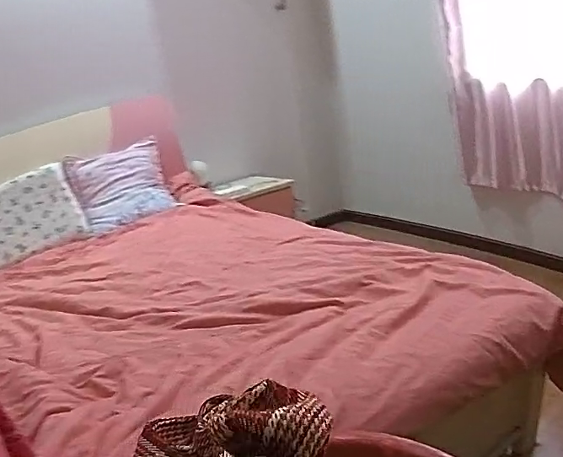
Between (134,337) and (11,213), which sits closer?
(134,337)

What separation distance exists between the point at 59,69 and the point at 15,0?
43.2cm

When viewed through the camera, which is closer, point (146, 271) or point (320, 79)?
point (146, 271)

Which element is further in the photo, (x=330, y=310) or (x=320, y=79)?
(x=320, y=79)

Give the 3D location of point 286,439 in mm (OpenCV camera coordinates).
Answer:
(2, 48, 113)

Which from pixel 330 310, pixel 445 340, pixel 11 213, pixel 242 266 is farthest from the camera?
pixel 11 213

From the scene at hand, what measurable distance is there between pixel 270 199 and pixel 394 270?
4.663 ft

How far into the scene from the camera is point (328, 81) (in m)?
3.158

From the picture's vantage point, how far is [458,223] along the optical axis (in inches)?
106.29

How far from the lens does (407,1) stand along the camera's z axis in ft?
8.359

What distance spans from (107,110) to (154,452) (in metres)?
2.491

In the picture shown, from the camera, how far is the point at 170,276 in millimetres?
1516

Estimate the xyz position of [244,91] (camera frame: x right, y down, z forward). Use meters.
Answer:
(-0.193, -0.783, 2.882)

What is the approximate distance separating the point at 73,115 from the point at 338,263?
5.127 feet

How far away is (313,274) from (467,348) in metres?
0.517

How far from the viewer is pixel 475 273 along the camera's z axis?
1.178 m

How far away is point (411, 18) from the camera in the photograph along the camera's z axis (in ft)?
8.442

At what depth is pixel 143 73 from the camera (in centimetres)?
252.3

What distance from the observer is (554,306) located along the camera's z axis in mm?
1044

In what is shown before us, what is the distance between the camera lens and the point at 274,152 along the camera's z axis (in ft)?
9.982

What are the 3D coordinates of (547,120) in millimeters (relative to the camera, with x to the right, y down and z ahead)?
(1164, -532, 2063)

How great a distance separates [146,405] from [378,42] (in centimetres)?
250.6

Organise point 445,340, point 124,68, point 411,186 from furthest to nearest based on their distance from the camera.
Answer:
point 411,186, point 124,68, point 445,340
